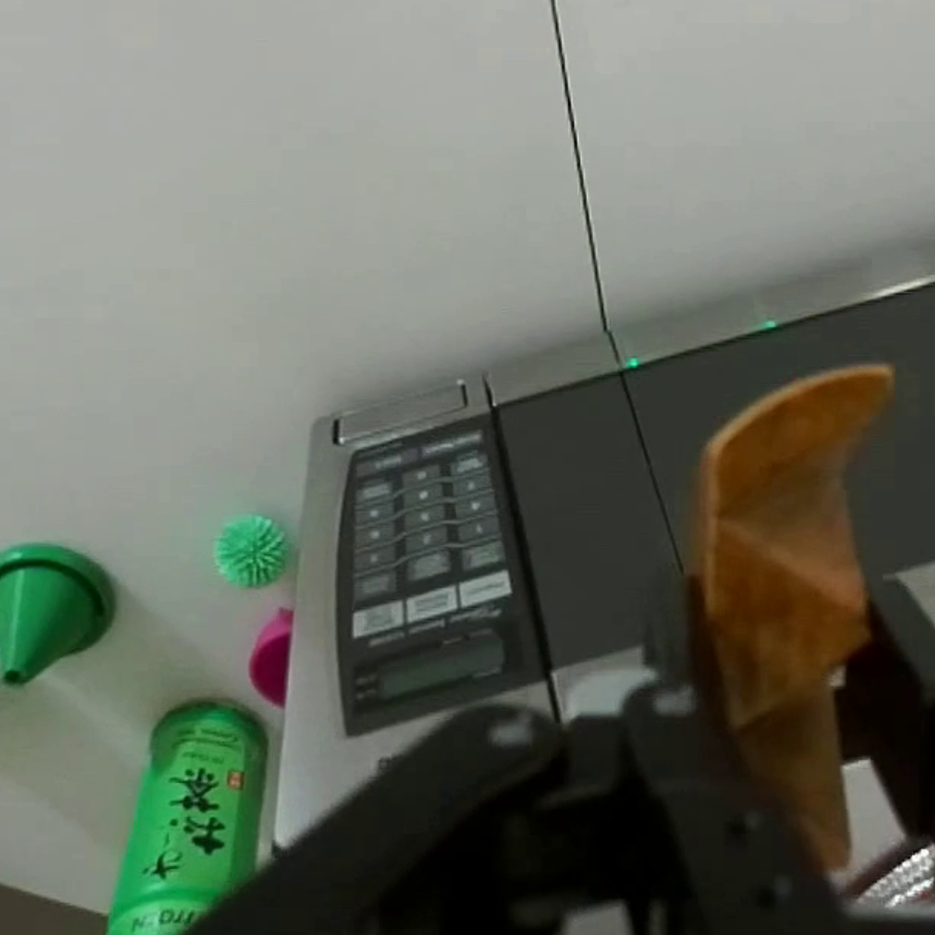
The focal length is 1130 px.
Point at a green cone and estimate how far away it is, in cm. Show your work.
Position in the image: (40, 585)
Opposite edges: (22, 547), (67, 655)
Apparent size = sqrt((67 - 22)^2 + (655 - 547)^2) = 117 px
Physical size ≈ 6.1 cm
Depth = focal length * physical size / apparent size = 1130 * 6.1 / 117 = 58.9 cm
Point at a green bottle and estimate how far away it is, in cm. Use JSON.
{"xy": [197, 820], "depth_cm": 58.5}
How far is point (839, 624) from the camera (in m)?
0.16
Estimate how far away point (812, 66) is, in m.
0.52
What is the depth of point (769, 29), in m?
0.51
